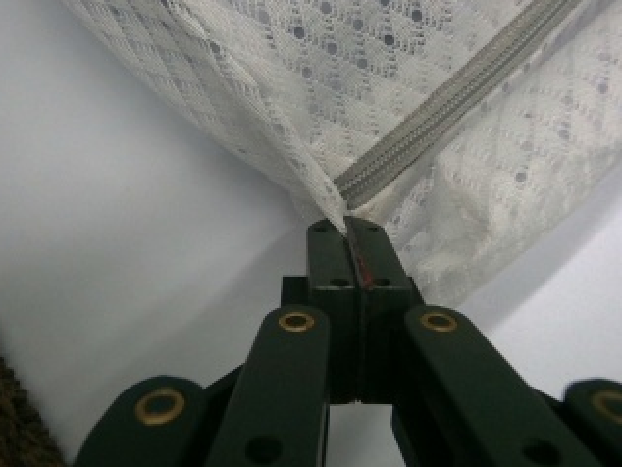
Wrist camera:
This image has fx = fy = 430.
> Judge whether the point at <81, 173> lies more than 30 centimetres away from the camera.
No
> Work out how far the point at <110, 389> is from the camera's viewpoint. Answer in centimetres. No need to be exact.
10 centimetres
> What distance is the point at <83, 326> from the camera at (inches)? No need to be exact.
4 inches
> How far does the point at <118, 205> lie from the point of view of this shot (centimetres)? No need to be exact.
11 centimetres
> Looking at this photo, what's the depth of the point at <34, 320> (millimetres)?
106 millimetres
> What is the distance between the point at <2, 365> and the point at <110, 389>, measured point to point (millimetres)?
25 millimetres
